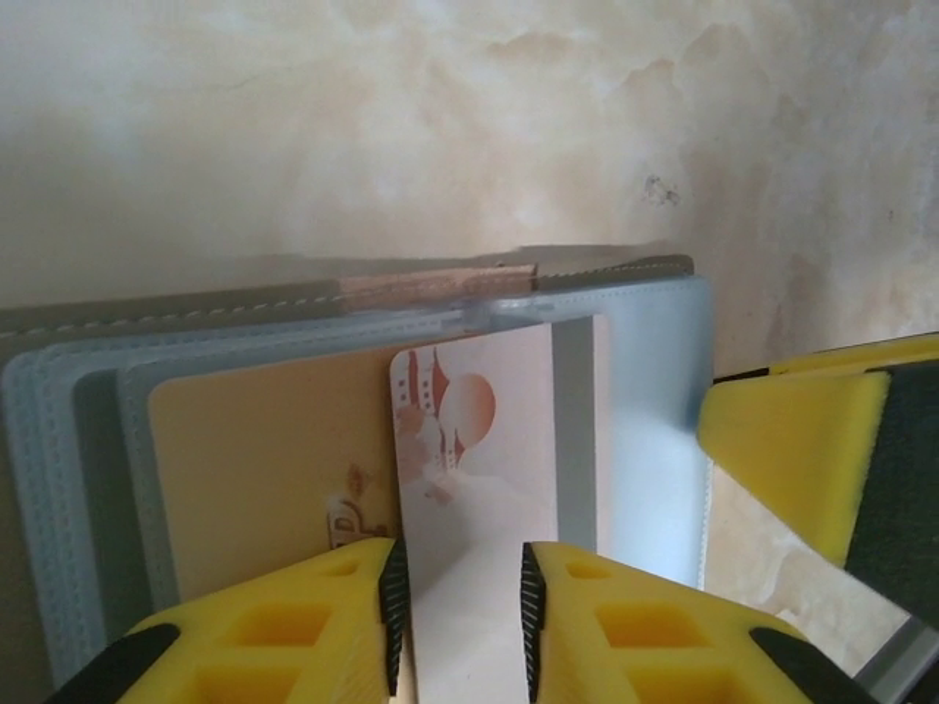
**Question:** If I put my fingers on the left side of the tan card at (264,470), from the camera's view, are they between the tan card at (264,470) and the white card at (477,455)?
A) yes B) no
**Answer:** B

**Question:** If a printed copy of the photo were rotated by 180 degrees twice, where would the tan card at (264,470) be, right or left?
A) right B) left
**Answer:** B

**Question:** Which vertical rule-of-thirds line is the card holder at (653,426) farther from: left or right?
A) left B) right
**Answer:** A

